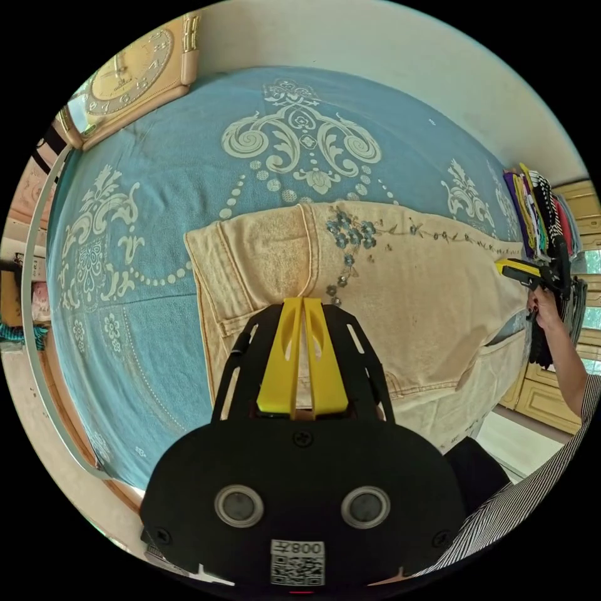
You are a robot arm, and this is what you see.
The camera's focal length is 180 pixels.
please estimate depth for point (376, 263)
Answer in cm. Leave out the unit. 24
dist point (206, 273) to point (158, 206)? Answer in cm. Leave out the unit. 16
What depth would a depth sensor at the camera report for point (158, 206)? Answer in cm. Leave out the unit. 20
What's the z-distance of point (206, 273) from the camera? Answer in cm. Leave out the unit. 20
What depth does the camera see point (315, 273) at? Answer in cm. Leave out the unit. 22
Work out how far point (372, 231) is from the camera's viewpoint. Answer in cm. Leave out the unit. 23
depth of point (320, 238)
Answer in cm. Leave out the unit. 21
